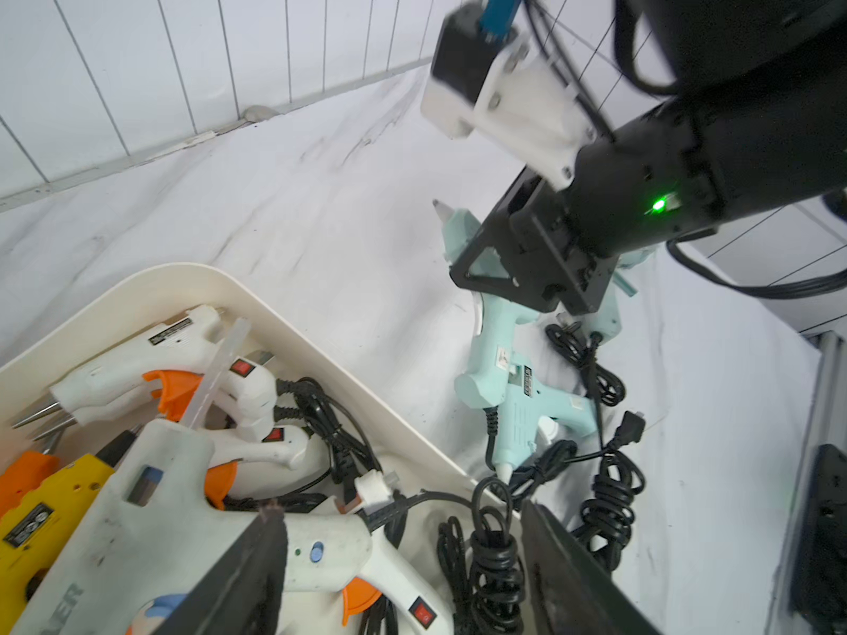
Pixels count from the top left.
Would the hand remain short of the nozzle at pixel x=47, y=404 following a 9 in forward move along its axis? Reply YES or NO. NO
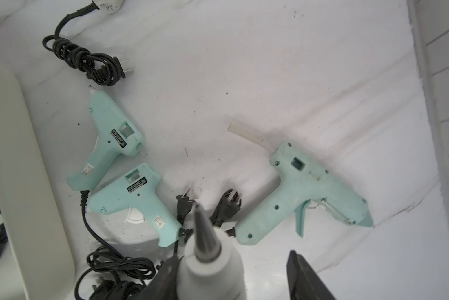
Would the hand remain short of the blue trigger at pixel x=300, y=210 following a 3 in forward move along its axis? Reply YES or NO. YES
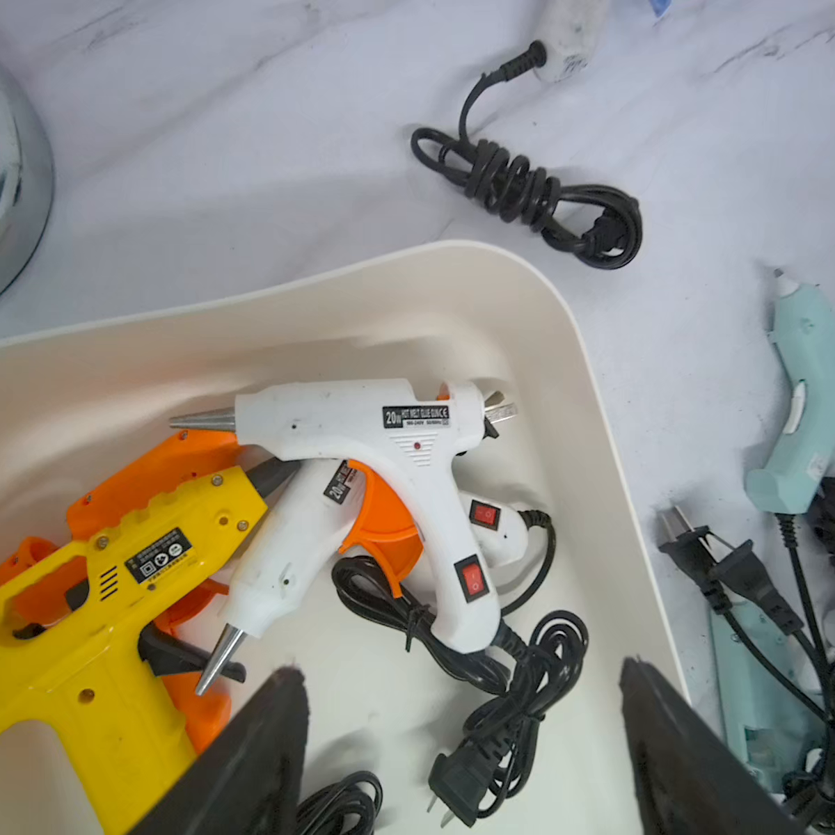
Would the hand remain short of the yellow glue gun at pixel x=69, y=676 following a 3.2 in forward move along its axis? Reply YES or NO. NO
